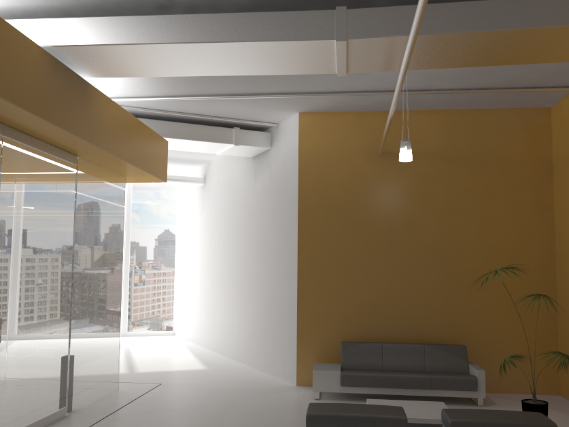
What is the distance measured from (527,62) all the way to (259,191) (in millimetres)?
6138

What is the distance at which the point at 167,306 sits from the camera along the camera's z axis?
17042 mm

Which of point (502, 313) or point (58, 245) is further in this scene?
point (502, 313)

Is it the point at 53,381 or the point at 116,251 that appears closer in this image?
the point at 53,381

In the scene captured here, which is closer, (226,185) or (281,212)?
(281,212)

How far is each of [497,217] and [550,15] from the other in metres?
4.64

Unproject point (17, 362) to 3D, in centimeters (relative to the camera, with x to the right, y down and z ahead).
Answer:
(-284, 158, 633)

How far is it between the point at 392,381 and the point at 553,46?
4869 millimetres

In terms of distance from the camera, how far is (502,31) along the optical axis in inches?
220

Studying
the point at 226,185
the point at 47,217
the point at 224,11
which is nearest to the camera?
the point at 224,11

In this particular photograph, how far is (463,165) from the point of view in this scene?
980 centimetres

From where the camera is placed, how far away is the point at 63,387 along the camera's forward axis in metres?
7.38

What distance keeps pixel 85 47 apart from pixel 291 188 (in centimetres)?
491

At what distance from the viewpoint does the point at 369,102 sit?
9.52m

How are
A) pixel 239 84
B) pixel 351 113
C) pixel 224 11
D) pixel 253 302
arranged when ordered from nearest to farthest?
pixel 224 11
pixel 239 84
pixel 351 113
pixel 253 302

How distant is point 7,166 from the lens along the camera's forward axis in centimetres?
614

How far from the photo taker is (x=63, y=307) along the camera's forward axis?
7.38 meters

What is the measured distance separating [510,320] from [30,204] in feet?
23.6

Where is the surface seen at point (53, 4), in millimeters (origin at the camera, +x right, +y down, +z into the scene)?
(-2349, -2124, 6077)

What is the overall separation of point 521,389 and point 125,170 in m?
6.88

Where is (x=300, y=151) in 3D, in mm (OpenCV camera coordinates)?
(271, -1039, 10084)

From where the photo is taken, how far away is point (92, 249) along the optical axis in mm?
8221

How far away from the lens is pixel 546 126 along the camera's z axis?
9723 millimetres
